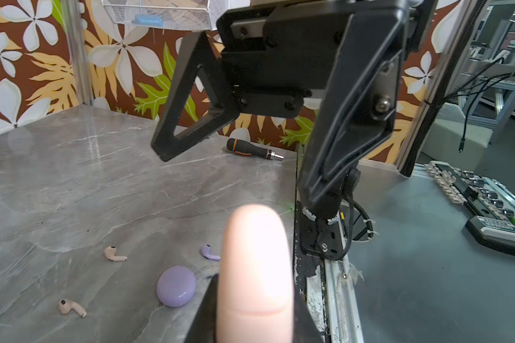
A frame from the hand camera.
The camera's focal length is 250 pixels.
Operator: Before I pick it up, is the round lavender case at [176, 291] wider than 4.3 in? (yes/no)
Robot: No
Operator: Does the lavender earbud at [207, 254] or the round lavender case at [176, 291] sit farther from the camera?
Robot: The lavender earbud
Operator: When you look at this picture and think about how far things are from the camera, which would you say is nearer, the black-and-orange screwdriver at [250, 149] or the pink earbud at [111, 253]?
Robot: The pink earbud
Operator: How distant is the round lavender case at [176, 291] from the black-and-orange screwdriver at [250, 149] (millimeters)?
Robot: 392 mm
